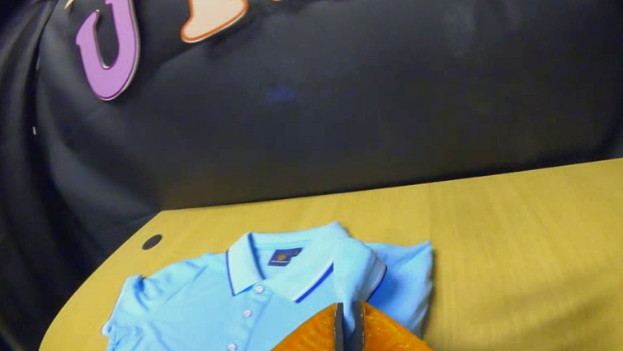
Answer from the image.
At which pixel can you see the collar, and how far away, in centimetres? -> [273, 270], 29.6 centimeters
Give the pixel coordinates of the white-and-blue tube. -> I can't answer that: there isn't a white-and-blue tube in the photo.
